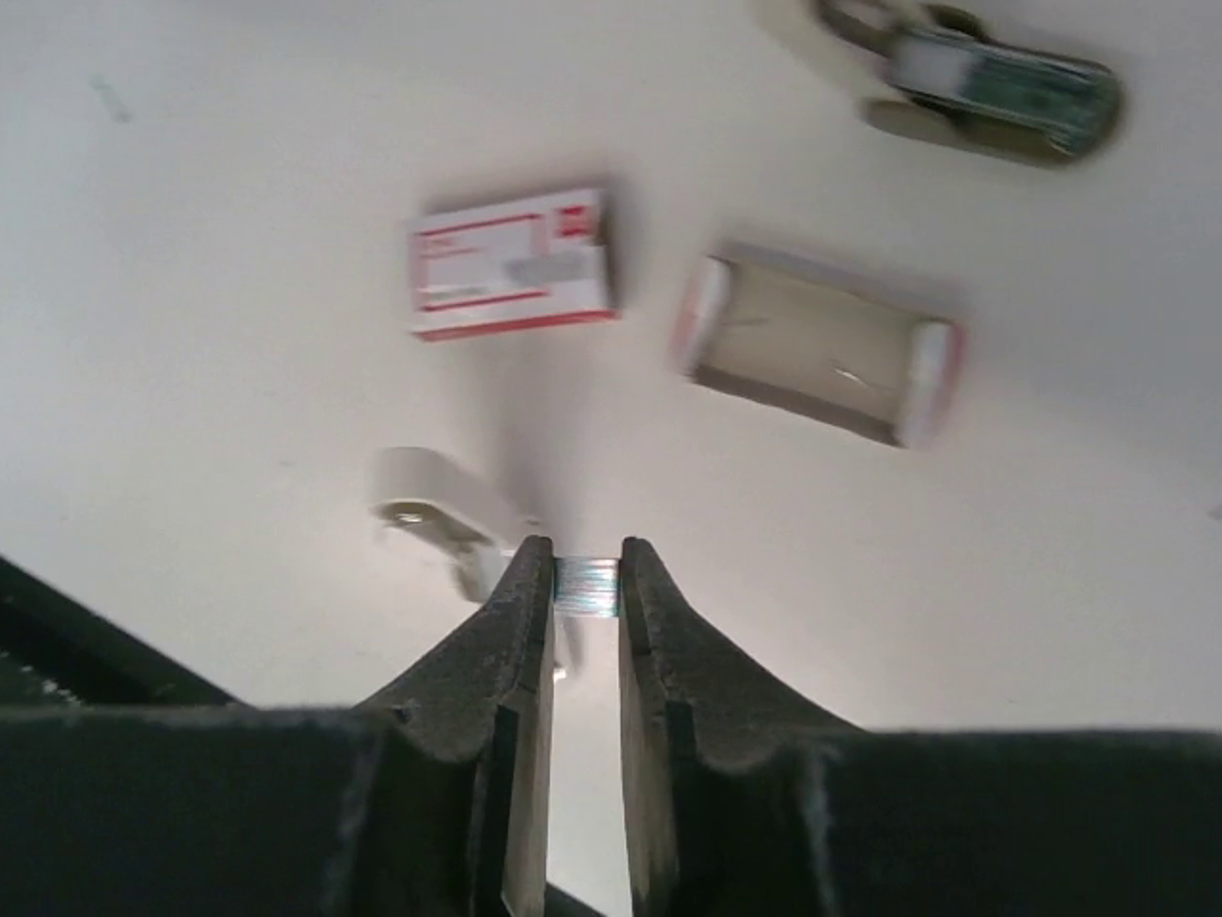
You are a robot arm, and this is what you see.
how wide would u say the red-and-white box is
Roughly is fine. Approximately 39 millimeters.
How far back from the lens is the red-and-white box? Roughly is fine. Approximately 253 millimeters.
